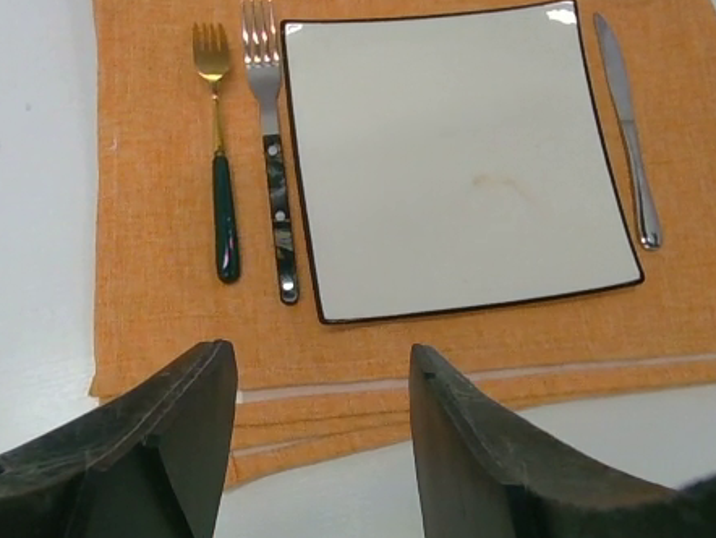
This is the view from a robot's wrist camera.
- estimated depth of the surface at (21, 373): 0.39 metres
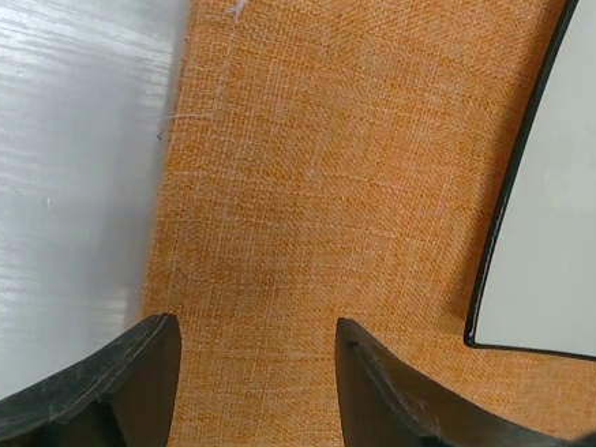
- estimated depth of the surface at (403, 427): 0.07 metres
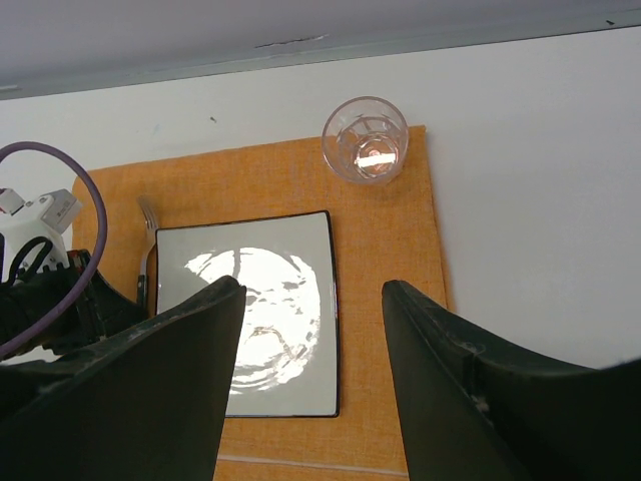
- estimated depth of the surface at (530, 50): 0.46 metres
